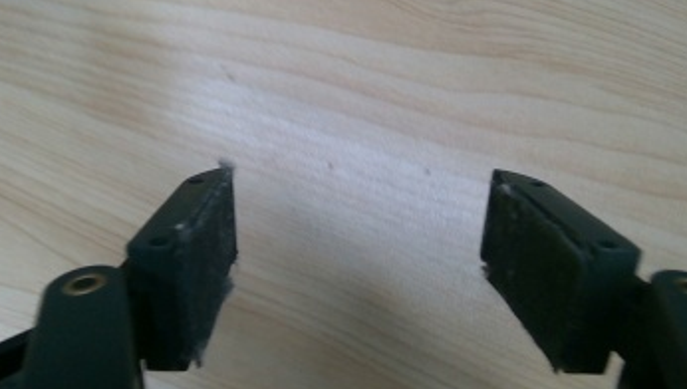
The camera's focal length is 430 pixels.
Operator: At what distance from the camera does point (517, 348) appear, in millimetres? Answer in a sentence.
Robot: Seen from the camera, point (517, 348) lies at a depth of 137 mm.
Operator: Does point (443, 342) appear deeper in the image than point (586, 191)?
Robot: no
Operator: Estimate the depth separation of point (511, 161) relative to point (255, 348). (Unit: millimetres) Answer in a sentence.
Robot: Point (511, 161) is farther from the camera than point (255, 348) by 33 mm.
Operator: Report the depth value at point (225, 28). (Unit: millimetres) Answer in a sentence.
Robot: Along the camera's viewing axis, point (225, 28) is 151 mm out.
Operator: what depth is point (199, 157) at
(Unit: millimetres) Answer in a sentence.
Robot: Seen from the camera, point (199, 157) lies at a depth of 136 mm.
